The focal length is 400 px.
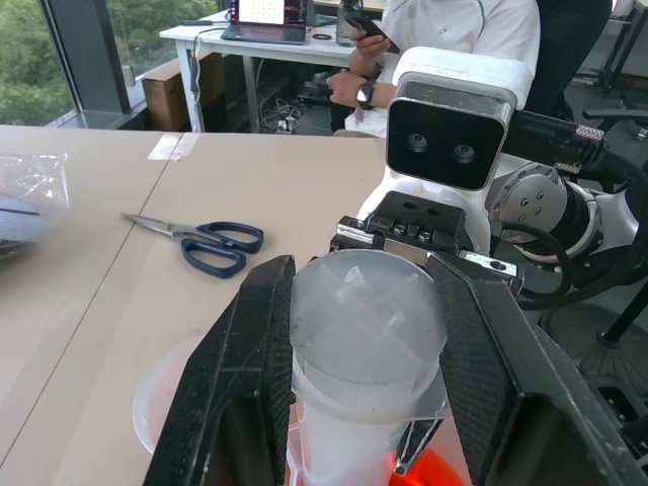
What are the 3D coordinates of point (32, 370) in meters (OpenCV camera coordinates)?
(-0.221, 0.093, 0.301)

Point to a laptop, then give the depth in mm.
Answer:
(268, 19), 1383 mm

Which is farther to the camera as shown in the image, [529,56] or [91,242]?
[529,56]

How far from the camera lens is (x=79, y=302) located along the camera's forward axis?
35.9 centimetres

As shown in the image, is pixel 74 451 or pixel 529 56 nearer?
pixel 74 451

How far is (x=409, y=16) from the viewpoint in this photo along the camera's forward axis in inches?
40.45

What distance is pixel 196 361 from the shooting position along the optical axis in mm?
66

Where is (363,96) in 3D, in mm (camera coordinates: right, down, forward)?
(95, -355, 939)

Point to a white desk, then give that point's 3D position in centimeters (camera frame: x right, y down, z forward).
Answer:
(244, 47), at (-25.1, -63.8, 126.3)

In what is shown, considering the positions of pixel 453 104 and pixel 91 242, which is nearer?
pixel 453 104

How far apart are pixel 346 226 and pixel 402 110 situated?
0.046m

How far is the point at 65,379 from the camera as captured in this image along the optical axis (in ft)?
0.976

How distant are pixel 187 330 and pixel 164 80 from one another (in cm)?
125.0

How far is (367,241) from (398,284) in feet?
0.164

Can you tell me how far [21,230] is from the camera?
384 millimetres

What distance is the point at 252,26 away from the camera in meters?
1.393

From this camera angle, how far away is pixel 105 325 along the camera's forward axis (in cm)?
34.1

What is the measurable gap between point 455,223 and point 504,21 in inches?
37.84

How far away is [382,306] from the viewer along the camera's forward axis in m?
0.096

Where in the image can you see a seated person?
(446, 35)
